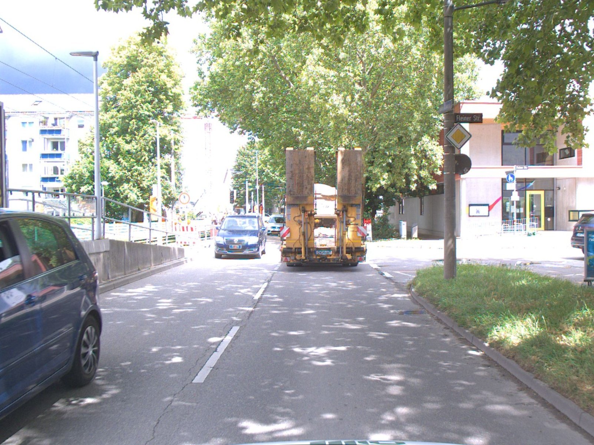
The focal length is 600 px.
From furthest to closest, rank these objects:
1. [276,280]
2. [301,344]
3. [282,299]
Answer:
1. [276,280]
2. [282,299]
3. [301,344]

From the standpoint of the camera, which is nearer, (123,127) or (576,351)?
(576,351)

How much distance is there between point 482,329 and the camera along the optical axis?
7361 millimetres

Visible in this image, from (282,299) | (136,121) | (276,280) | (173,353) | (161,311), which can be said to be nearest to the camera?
(173,353)

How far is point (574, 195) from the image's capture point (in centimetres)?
3702

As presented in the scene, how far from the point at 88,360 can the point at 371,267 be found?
13.8 metres

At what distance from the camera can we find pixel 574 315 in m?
6.87

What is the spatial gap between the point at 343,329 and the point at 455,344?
180cm

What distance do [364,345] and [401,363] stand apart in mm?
975

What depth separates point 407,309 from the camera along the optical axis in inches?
407

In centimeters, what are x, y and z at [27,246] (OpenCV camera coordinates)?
(-229, 20, 523)

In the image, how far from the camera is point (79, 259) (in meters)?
5.42

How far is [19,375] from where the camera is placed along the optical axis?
4.17 meters

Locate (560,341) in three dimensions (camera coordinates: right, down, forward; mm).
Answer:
(2639, 1136, 5882)

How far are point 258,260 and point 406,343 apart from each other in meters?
14.6

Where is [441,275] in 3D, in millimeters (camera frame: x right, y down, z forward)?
(3074, 1084, 12632)

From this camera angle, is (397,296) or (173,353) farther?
(397,296)

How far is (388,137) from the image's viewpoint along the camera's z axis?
32.9 metres

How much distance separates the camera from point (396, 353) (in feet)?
22.5

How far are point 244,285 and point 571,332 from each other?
344 inches

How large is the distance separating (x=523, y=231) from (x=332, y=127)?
13.5 m

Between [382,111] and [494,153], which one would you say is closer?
[382,111]

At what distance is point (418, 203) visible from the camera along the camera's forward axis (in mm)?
52843
